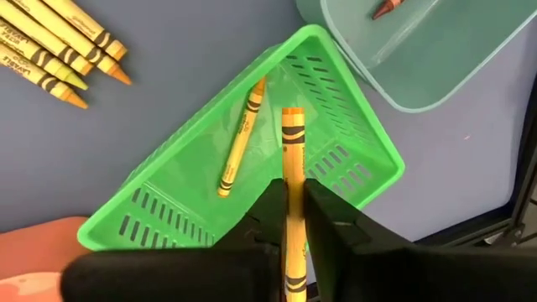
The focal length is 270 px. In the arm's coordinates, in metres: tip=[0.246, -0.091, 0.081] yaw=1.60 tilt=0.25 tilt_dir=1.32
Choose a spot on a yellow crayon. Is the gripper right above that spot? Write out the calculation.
Yellow crayon: at (292, 168)
Spot straight below the gripper: (254, 124)
Error right in the picture ~ -0.004 m
Error up in the picture ~ 0.015 m, ignoring height (the point only appears below the landing spot because of the viewpoint)
Picture right, in the arm's axes = (cos(yaw), sin(yaw)) = (cos(1.60), sin(1.60)) = (-0.029, 1.000)
Picture up, in the arm's axes = (-sin(yaw), cos(yaw)) = (-1.000, -0.029)
Move = error right * picture right + error up * picture up = -0.004 * (-0.029, 1.000) + 0.015 * (-1.000, -0.029) = (-0.015, -0.004) m
Target = tip + move = (0.246, -0.091) + (-0.015, -0.004) = (0.231, -0.095) m
Distance to move = sqrt((-0.015)**2 + (-0.004)**2) = 0.016 m
Lined up (within 0.02 m)? 0.016 < 0.02, so yes
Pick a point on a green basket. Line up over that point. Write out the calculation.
Green basket: at (168, 197)
Spot straight below the gripper: (254, 124)
Error right in the picture ~ -0.063 m
Error up in the picture ~ -0.048 m
Picture right, in the arm's axes = (cos(yaw), sin(yaw)) = (cos(1.60), sin(1.60)) = (-0.029, 1.000)
Picture up, in the arm's axes = (-sin(yaw), cos(yaw)) = (-1.000, -0.029)
Move = error right * picture right + error up * picture up = -0.063 * (-0.029, 1.000) + (-0.048) * (-1.000, -0.029) = (0.050, -0.062) m
Target = tip + move = (0.246, -0.091) + (0.050, -0.062) = (0.296, -0.153) m
Distance to move = sqrt(0.050**2 + (-0.062)**2) = 0.080 m
Already lined up (within 0.02 m)? 0.080 >= 0.02, so no
